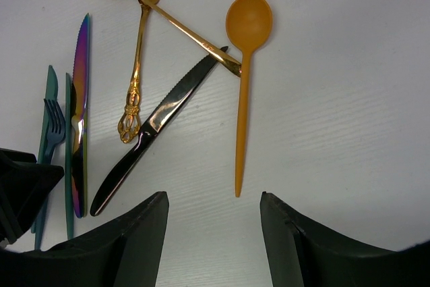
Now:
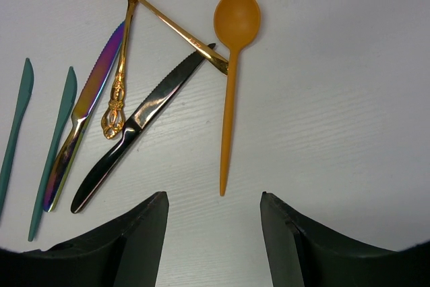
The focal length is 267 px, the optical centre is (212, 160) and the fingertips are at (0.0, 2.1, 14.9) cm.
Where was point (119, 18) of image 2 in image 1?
[133, 25]
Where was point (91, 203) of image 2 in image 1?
[109, 206]
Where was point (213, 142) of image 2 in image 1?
[228, 144]
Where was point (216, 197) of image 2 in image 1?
[231, 198]
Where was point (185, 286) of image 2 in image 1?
out of view
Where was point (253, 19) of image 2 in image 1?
[264, 21]
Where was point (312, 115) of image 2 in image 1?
[326, 114]
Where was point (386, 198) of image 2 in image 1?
[405, 198]
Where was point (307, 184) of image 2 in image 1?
[324, 184]
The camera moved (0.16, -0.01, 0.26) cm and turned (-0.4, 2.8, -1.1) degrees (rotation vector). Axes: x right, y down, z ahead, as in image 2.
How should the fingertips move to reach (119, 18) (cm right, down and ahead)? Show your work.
Same point in image 1: (133, 25)
Lens distortion: small
Corrected for the turn = (133, 25) rotated by (0.4, -2.8, 1.1) degrees = (121, 19)
Parallax in x = 121 - 119 = 2 px, too small to triangulate
Estimated depth ≈ 25.9 cm
Right of the camera ≈ -9.2 cm
Down from the camera ≈ -14.0 cm
Offset = (right, down, depth) - fingertips = (-9.2, -14.0, 25.9) - (0.0, 2.1, 14.9) = (-9.2, -16.1, 11.0) cm
Between the fingers? no
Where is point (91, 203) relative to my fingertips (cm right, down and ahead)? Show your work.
Same point in image 1: (109, 206)
Lens distortion: small
Corrected for the turn = (109, 206) rotated by (0.4, -2.8, 1.1) degrees = (93, 203)
Parallax in x = 93 - 91 = 2 px, too small to triangulate
Estimated depth ≈ 26.9 cm
Right of the camera ≈ -12.4 cm
Down from the camera ≈ 4.3 cm
Offset = (right, down, depth) - fingertips = (-12.4, 4.3, 26.9) - (0.0, 2.1, 14.9) = (-12.4, 2.2, 12.0) cm
Between the fingers? no
